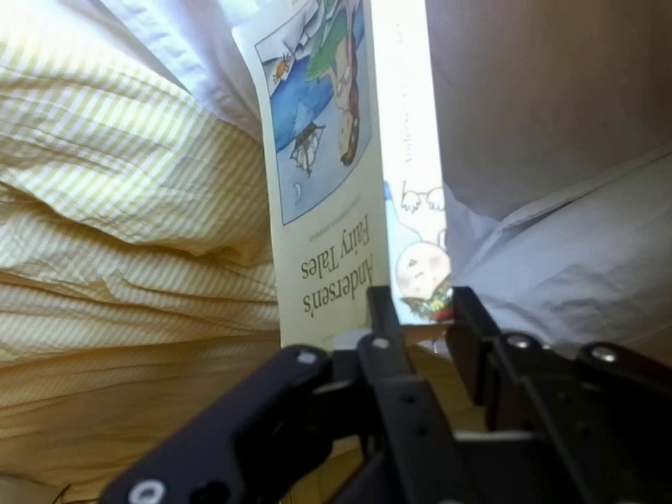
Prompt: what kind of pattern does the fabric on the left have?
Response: it has pale yellow and white stripes.

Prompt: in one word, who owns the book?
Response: unknown

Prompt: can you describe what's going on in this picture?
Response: a black gripper is reaching in from the bottom and seems to be holding a book by its spine end. the book has an illustrated cover and appears upside down. there's rumpled light-coloured fabric on both sides of it.

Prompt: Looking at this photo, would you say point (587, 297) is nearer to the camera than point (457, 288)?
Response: No.

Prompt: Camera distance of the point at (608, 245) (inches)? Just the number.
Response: 21.0

